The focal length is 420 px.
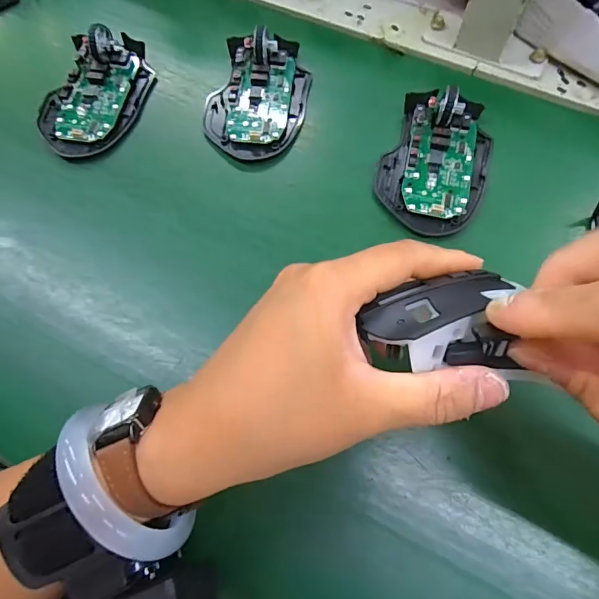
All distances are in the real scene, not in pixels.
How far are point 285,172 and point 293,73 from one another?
9.0 cm

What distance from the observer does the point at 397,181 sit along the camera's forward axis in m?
0.29

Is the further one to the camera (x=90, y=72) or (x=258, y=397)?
(x=90, y=72)

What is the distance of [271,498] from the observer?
0.711ft

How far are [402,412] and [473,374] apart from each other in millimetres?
29

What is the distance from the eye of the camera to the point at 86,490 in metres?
0.15

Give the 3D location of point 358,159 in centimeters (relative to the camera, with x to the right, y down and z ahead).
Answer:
(4.4, -10.4, 31.0)

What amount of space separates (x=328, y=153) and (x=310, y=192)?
3.9cm

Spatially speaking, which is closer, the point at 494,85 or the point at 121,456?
the point at 121,456

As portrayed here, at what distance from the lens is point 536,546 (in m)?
0.21

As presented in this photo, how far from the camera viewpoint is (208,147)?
0.31m

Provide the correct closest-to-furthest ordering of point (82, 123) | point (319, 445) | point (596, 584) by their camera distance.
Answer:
point (319, 445), point (596, 584), point (82, 123)

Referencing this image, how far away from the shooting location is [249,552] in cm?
20.5

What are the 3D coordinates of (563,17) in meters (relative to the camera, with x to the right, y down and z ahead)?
(0.190, -0.203, 0.302)

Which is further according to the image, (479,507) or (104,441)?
(479,507)

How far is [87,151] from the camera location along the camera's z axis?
11.95 inches

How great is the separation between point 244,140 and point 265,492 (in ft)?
0.76

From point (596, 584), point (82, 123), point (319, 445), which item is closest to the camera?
point (319, 445)

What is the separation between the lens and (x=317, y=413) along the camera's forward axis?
141 millimetres

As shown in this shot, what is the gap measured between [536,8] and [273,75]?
0.20 m

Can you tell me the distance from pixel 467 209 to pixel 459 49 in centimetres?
14.9

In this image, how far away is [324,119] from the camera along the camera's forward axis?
32.3 cm

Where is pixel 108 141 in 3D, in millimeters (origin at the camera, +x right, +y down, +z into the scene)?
(-141, -116, 308)
